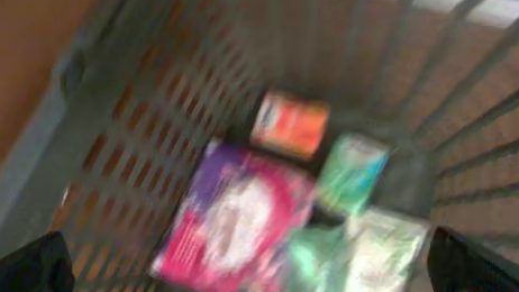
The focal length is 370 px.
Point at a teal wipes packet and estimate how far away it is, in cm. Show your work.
Pixel: (358, 154)
Opposite edges: (326, 163), (374, 186)
Span in the image = sqrt((374 - 326)**2 + (186 - 163)**2) = 53 px
Real span ~ 5.3 cm
Distance from the camera = focal length * real span / span in the image = 370 * 5.3 / 53 = 37.0 cm
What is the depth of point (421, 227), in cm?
36.1
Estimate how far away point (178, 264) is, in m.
0.343
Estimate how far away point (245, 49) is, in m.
0.385
